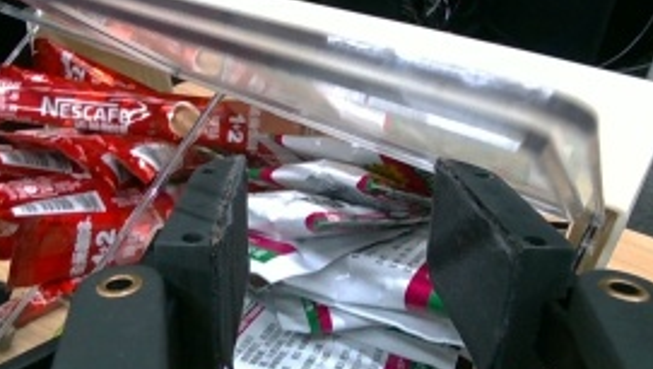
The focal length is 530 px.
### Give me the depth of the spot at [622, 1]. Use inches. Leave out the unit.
66.3

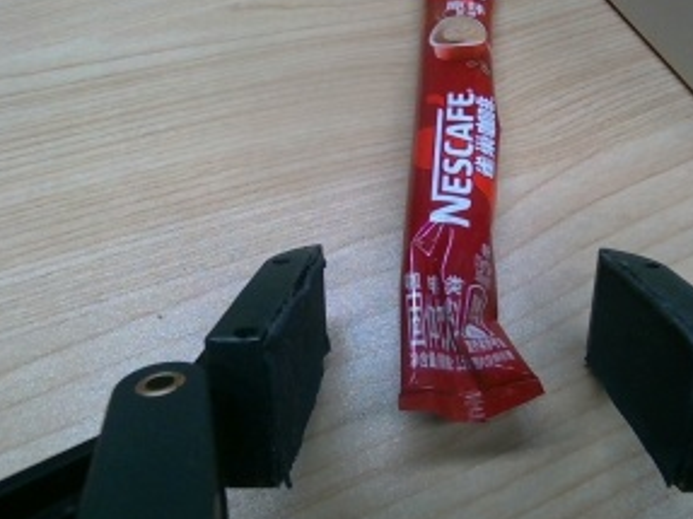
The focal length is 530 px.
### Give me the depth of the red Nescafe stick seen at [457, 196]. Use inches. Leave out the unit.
4.4

